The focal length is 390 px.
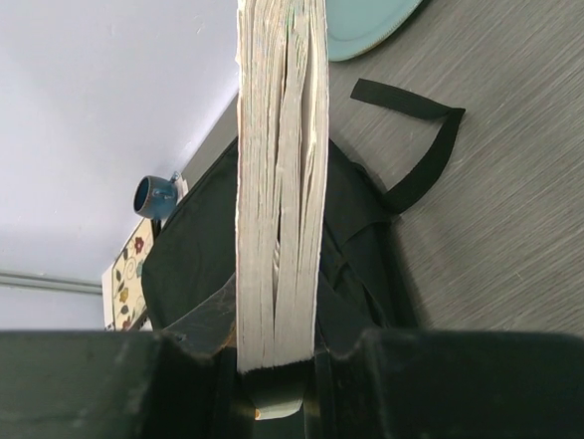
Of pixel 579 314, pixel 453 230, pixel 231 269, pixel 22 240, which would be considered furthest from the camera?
pixel 22 240

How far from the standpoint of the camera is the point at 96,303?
1.021 meters

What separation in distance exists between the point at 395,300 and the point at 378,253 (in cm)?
4.3

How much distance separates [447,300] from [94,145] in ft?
2.216

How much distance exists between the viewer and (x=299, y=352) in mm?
90

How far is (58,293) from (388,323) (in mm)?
954

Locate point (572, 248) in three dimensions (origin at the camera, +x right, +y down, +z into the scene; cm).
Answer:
(19.8, 2.0, 27.4)

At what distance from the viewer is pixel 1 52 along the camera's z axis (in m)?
0.564

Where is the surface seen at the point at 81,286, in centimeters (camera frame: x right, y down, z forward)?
(-55.6, 17.6, 101.3)

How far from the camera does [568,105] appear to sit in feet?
0.974

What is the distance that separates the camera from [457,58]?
379 mm

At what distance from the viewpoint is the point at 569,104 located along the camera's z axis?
29.7 cm

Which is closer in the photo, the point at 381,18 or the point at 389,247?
the point at 389,247

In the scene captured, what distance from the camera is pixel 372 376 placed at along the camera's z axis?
0.121 feet

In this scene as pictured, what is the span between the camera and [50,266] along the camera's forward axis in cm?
94.1

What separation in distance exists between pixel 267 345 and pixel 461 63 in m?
0.376

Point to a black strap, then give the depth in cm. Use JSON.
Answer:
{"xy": [437, 164], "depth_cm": 36.1}

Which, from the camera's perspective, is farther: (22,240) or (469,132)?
(22,240)
